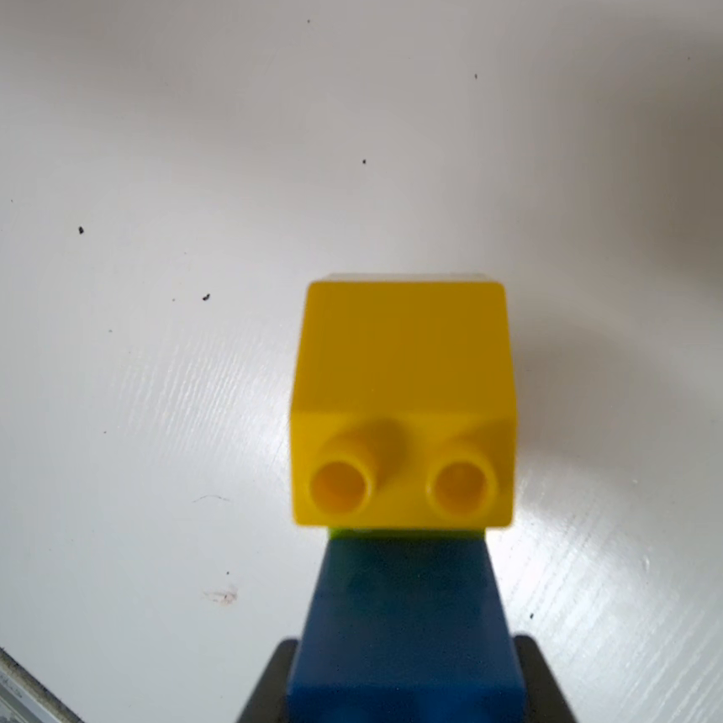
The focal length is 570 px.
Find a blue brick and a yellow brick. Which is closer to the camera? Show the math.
Blue brick: pixel (406, 695), depth ≈ 6.7 cm
Yellow brick: pixel (406, 380), depth ≈ 8.7 cm
Depths: 6.7 < 8.7
Closer: blue brick
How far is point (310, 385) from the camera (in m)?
0.088
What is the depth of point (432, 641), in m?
0.074
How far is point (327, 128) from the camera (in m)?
0.202
